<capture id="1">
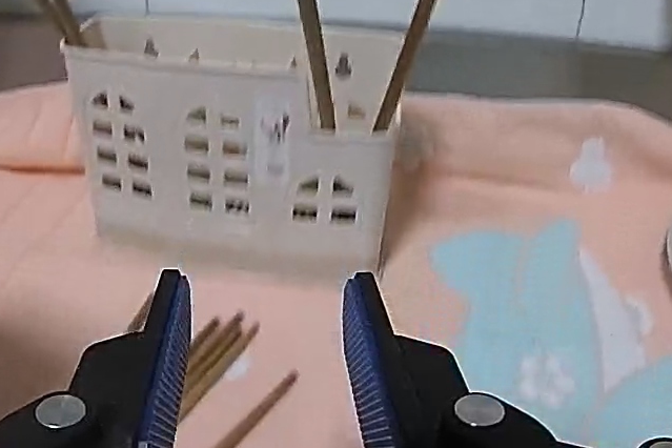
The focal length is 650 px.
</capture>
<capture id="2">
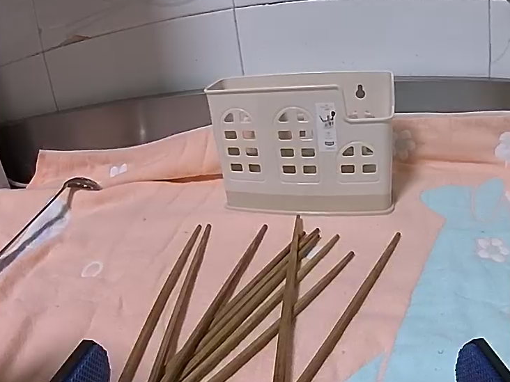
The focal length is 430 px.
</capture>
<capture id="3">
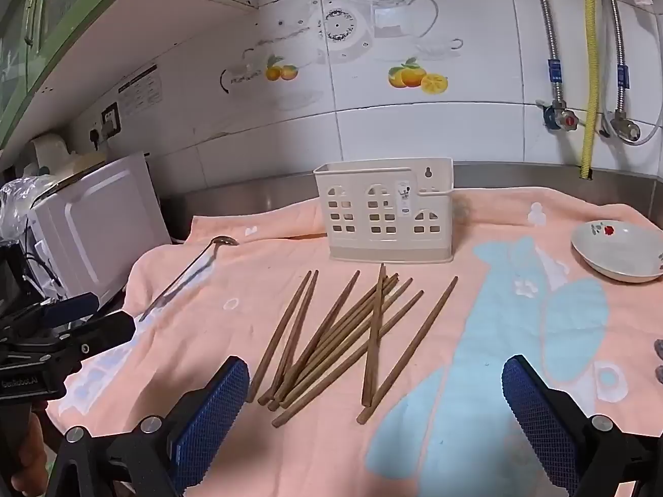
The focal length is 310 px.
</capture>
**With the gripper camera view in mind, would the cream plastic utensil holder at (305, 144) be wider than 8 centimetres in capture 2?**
Yep

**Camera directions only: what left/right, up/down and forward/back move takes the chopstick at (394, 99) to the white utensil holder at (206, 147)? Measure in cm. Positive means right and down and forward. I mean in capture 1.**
(-9.5, 2.4, 4.4)

